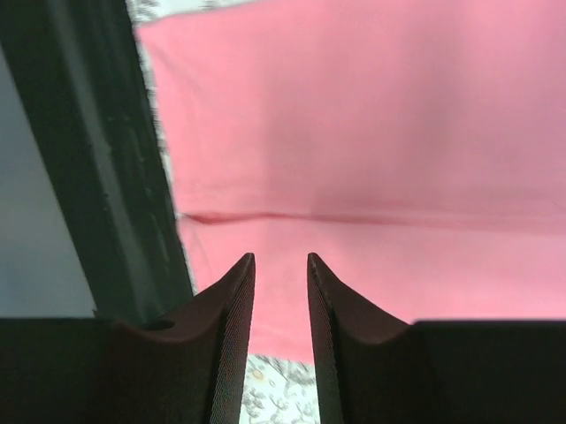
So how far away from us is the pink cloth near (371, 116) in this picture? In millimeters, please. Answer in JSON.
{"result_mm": 166}
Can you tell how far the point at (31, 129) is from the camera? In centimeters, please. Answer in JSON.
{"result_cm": 26.4}
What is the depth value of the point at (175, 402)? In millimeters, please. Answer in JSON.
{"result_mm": 53}
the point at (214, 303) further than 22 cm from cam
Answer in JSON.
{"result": false}
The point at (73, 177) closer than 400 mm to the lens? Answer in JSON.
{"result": true}
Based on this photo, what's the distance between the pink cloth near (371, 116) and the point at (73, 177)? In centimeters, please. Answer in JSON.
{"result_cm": 22.9}
